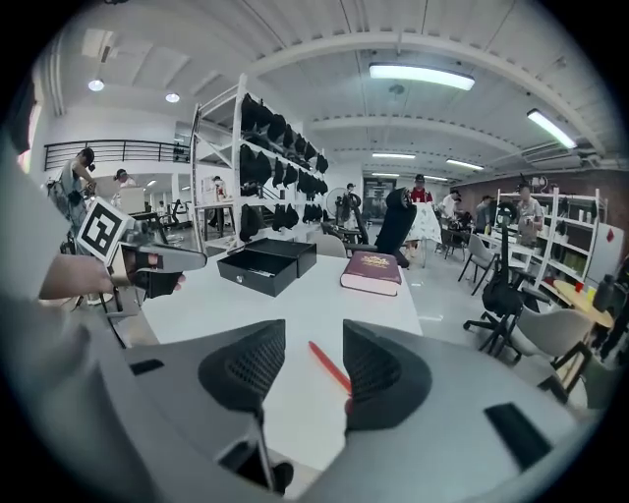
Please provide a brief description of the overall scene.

The photo shows a wide, fisheye view of a bright indoor workspace, with the dark jaws of a gripper in the foreground above a white table. Several items rest on the table, and a tall white rack holding many black objects stands behind it. Several people, chairs and shelves are visible in the background.

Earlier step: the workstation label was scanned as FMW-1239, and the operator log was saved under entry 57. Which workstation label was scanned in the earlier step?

The workstation label that was scanned was FMW-1239.

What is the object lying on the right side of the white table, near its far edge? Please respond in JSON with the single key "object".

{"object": "thick book with a dark red cover"}

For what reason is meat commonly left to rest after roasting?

Meat is rested after roasting so that it retains more of its juices when it is carved.

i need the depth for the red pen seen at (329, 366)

It's roughly 0.18 m from the lens.

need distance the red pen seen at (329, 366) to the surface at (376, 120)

About 3.69 m.

